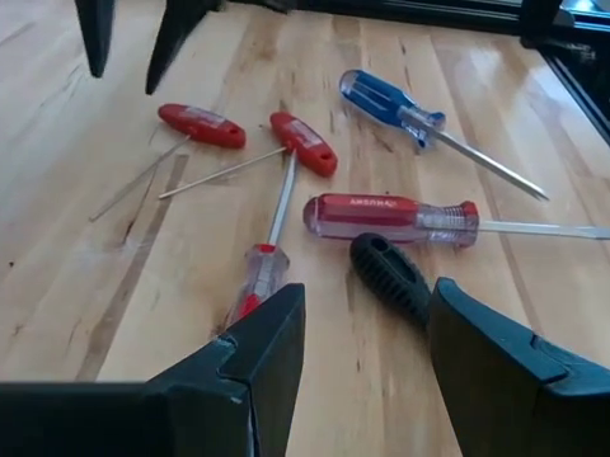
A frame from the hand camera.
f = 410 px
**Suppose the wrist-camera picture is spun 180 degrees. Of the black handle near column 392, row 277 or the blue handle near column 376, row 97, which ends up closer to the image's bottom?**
The blue handle.

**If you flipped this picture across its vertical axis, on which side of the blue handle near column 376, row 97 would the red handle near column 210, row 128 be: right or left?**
Right.

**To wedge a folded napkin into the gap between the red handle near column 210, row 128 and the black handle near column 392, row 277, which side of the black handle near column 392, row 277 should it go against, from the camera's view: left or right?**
Left.

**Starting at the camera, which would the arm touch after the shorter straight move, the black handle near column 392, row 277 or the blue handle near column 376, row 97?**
The black handle.

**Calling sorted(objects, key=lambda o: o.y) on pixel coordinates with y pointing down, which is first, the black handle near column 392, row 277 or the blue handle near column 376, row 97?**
The blue handle.

